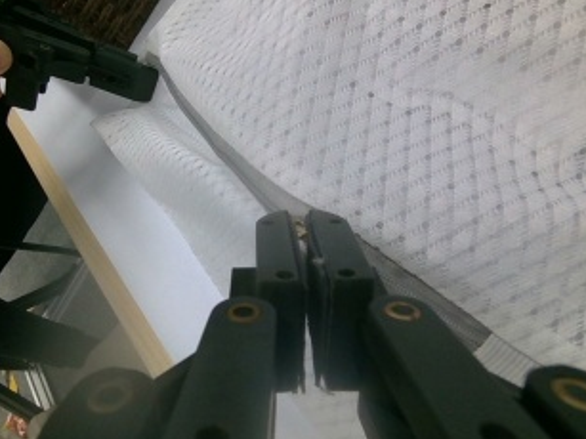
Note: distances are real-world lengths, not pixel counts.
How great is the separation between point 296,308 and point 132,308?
0.671 feet

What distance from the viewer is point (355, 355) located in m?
0.081

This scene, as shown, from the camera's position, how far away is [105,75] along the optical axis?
0.240 meters

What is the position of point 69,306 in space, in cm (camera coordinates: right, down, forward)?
(-79.0, 30.8, 140.6)

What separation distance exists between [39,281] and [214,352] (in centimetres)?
182.5

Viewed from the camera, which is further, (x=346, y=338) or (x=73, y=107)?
(x=73, y=107)

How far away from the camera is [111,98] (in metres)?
0.342

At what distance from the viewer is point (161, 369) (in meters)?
0.227

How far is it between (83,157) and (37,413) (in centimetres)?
135.8

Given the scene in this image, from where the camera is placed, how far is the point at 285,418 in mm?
178

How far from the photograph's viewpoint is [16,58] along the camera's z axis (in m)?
0.213

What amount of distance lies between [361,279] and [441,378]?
0.085 feet

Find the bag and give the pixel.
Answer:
[472,126]

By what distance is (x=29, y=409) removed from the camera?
129.9cm

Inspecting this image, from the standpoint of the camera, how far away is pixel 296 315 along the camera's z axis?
81mm

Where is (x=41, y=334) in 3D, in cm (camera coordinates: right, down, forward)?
(-28.7, 13.2, 45.0)

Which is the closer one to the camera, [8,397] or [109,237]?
[109,237]

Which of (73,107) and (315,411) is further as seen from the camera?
(73,107)
